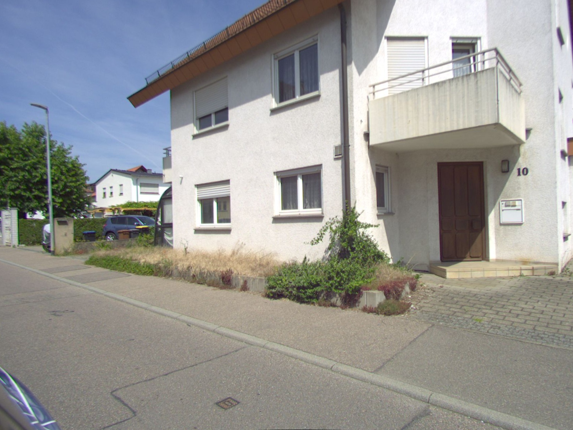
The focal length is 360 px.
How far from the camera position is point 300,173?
7.83 metres

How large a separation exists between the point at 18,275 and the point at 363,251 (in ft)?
34.3

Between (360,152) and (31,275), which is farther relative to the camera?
(31,275)

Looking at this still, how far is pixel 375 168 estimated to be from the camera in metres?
7.28

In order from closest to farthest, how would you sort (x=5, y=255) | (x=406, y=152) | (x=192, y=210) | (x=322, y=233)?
(x=322, y=233)
(x=406, y=152)
(x=192, y=210)
(x=5, y=255)

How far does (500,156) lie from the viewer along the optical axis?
292 inches

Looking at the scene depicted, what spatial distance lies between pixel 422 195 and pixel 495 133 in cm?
183

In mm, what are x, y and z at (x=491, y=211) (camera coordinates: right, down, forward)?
(4427, -74, 7499)

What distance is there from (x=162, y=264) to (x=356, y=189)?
18.0ft

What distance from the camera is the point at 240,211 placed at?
9099mm

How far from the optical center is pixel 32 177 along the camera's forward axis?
81.5ft

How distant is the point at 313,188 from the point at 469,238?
3.55 metres

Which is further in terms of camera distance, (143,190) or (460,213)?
(143,190)

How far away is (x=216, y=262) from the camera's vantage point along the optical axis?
832 centimetres

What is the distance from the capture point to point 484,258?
24.8 feet

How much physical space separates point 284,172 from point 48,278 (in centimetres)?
723

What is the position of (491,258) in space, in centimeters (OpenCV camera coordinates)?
(439, 90, 744)

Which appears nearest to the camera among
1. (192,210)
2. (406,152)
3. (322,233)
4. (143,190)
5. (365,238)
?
(365,238)

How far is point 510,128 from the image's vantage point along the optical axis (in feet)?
19.6

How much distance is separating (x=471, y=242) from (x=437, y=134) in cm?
261

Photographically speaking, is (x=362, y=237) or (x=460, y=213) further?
(x=460, y=213)

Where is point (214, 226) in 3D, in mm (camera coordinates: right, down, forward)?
(-1991, 302, 10051)

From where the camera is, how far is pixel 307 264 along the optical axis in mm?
7490
